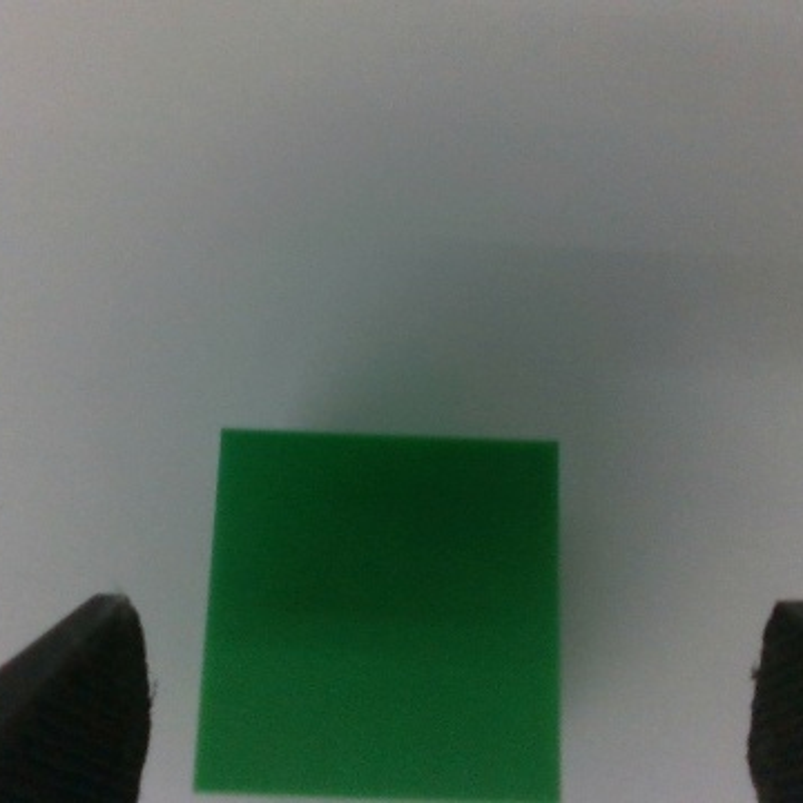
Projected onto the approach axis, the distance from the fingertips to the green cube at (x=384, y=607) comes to 1 in.
